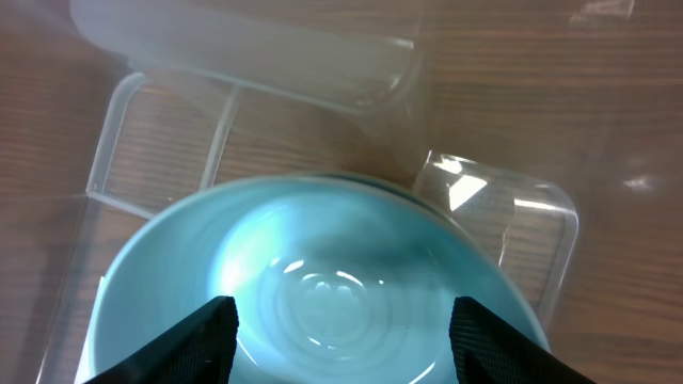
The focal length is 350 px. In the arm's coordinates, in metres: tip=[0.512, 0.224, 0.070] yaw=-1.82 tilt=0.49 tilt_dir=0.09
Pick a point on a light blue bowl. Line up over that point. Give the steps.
Light blue bowl: pixel (349, 303)
Spot straight below the gripper: (356, 285)
Offset right in the picture ≈ -0.002 m
Offset up in the picture ≈ -0.007 m
Picture right, in the arm's axes = (cos(yaw), sin(yaw)) = (cos(-1.82), sin(-1.82)) = (-0.247, -0.969)
Picture up, in the arm's axes = (-sin(yaw), cos(yaw)) = (0.969, -0.247)
Move = offset right × picture right + offset up × picture up = -0.002 × (-0.247, -0.969) + (-0.007) × (0.969, -0.247) = (-0.006, 0.004) m
Goal = tip + move = (0.512, 0.224) + (-0.006, 0.004) = (0.506, 0.228) m
Distance to move = √((-0.006)² + 0.004²) = 0.007 m
Lined up to begin with (within 0.02 m)? 0.007 < 0.02, so yes
